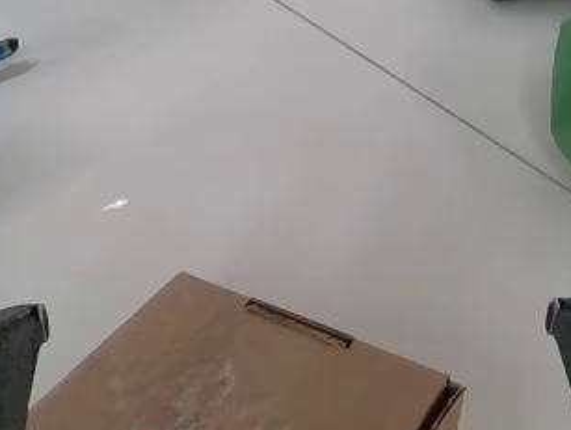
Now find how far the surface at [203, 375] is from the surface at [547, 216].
Around 0.198 metres.
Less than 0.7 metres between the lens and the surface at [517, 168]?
Yes.
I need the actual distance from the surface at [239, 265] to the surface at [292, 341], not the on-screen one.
Around 0.118 metres.
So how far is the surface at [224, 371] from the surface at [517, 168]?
Around 0.220 metres.
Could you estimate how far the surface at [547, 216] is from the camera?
Around 0.330 metres.
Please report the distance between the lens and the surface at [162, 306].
Around 0.221 metres.
